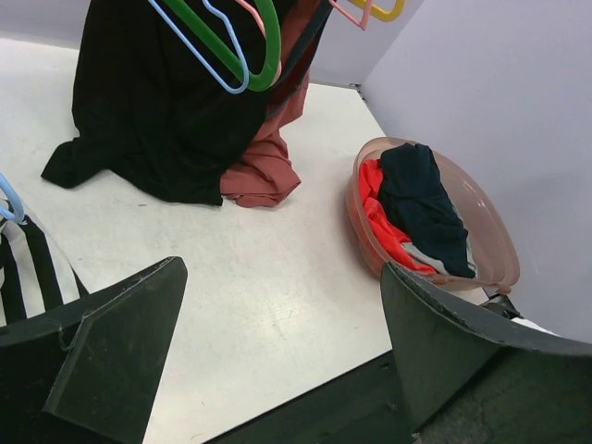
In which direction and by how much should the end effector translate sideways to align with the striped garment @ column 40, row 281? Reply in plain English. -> Probably 12.0 inches left.
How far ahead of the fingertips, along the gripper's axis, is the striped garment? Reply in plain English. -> Roughly 5.4 inches ahead of the tips.
